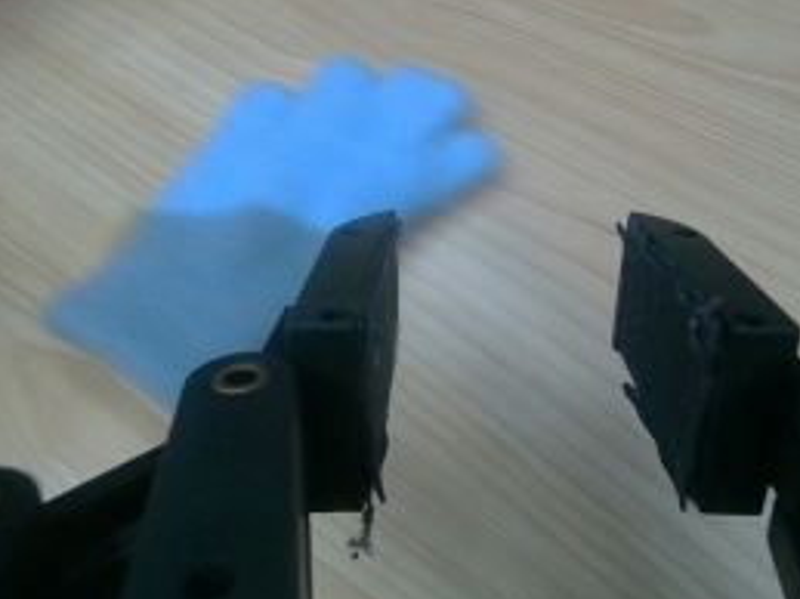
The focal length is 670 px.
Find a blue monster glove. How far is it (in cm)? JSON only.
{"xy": [338, 152], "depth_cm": 20.3}
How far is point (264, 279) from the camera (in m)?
0.179
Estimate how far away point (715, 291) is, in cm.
7.7
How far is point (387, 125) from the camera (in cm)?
20.9
